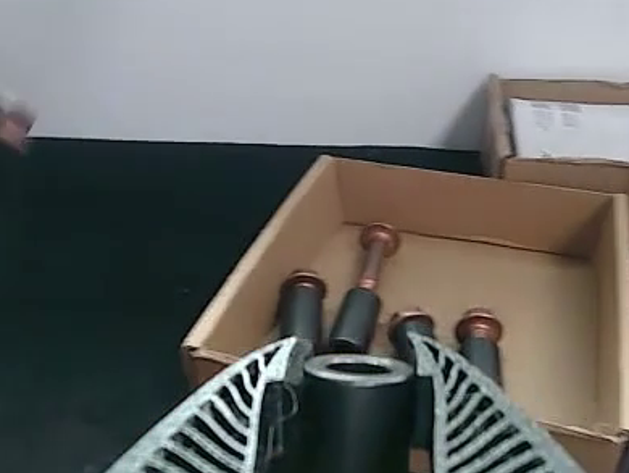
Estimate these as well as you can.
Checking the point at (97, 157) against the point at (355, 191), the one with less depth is the point at (355, 191).
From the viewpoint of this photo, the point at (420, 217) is 39 cm away.
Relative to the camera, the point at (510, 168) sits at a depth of 36 cm.
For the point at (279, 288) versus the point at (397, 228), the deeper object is the point at (397, 228).
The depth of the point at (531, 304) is 34 cm.
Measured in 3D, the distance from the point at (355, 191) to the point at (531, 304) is 11 cm.
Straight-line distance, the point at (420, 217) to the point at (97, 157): 24 cm.
